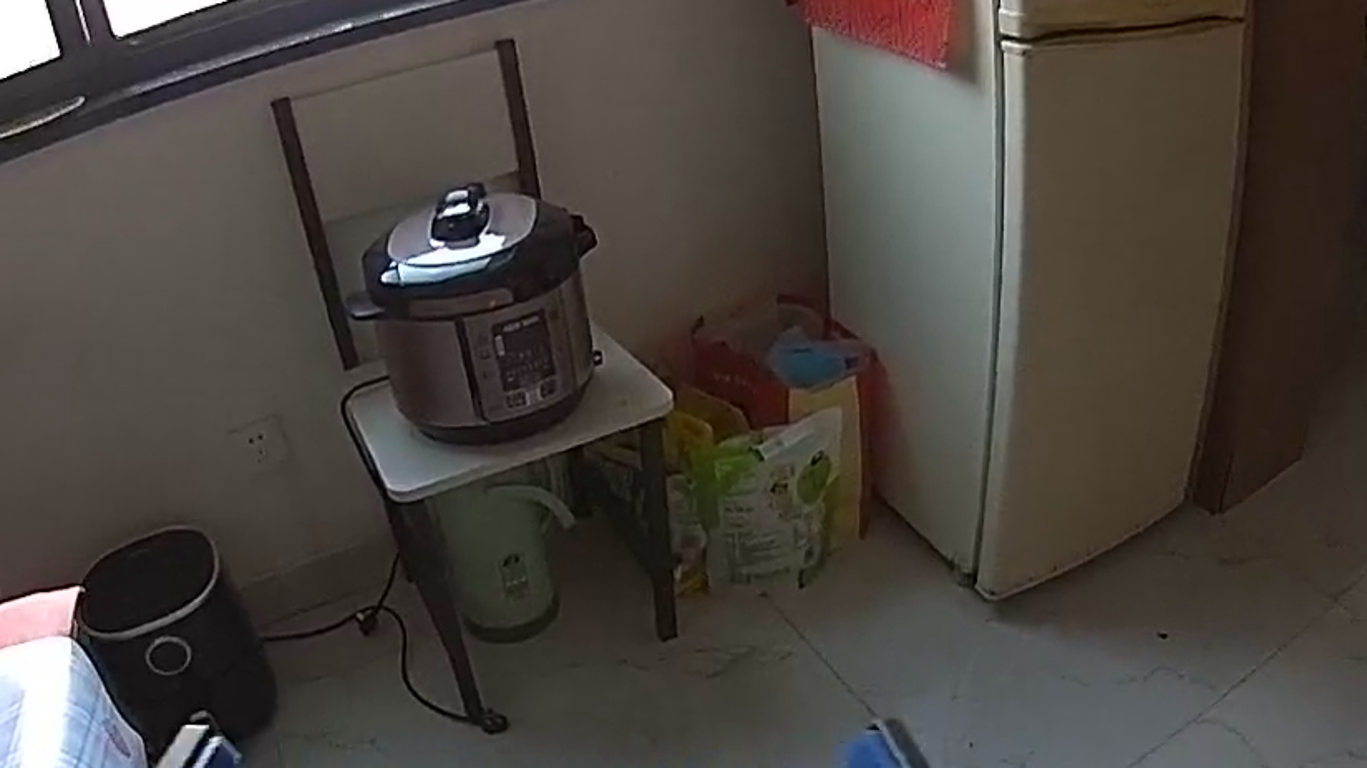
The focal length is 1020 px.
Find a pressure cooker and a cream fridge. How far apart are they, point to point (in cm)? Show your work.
Pressure cooker: pixel (471, 287), depth ≈ 117.8 cm
Cream fridge: pixel (1034, 198), depth ≈ 110.8 cm
Offset across the image ≈ 69.0 cm
Depth offset = 117.8 − 110.8 = 7.0 cm
Straight-line distance = √(offset across the image² + depth offset²) = √(69.0² + 7.0²) = 69.4 cm
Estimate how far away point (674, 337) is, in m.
1.77
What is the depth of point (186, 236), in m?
1.41
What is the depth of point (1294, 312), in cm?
136.5
